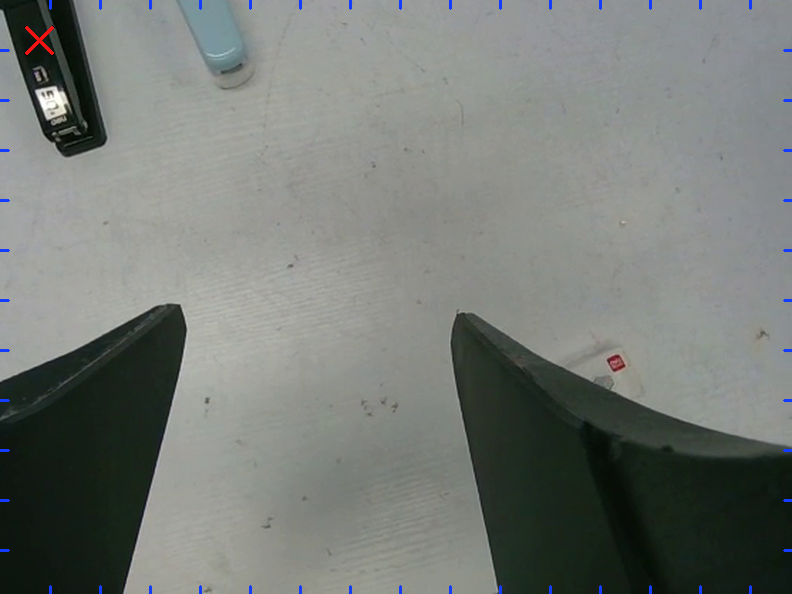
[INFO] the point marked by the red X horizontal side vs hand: Left.
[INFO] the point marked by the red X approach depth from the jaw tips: 0.24 metres.
